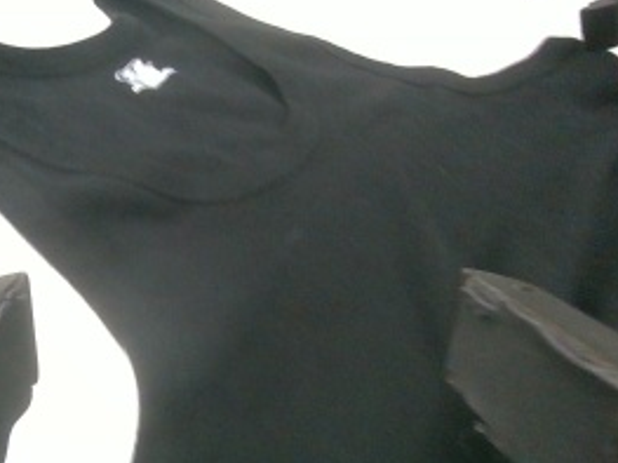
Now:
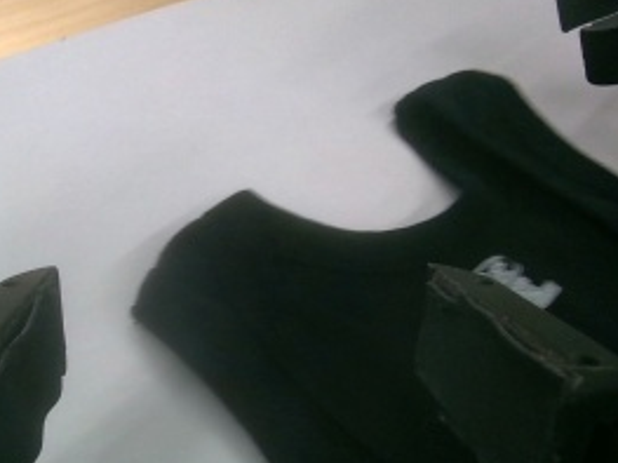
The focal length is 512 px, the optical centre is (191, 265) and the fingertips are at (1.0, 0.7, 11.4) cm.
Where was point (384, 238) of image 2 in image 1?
[53, 50]
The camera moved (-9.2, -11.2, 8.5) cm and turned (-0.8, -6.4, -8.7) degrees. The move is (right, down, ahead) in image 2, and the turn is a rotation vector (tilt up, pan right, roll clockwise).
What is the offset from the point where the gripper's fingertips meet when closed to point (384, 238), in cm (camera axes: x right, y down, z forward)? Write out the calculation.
Match in image 1: (53, 50)
Lens distortion: small
Without the rotation = (53, 50) rotated by (0.8, 6.4, 8.7) degrees = (146, 32)
Parallax in x = 146 - 384 = -238 px
Pixels from centre = 146 - 191 = -45 px
Depth = (focal length · move right - pixels from centre · move ahead) / parallax = (512 · (-9.2) - (-45) · 8.5) / (-238) = (-4710.4 - (-382.5)) / (-238) = -4327.9 / (-238) = 18.2 cm
Right of the camera = (x - centre x) · depth / focal length = (384 - 191) · 18.2 / 512 = 6.9 cm
Down from the camera = (y - centre y) · depth / focal length = (238 - 265) · 18.2 / 512 = -1.0 cm
From the fingertips = (right, down, depth) - fingertips = (6.9, -1.0, 18.2) - (1.0, 0.7, 11.4) = (5.9, -1.7, 6.8) cm
If I closed now, would that point be between the fingertips? no
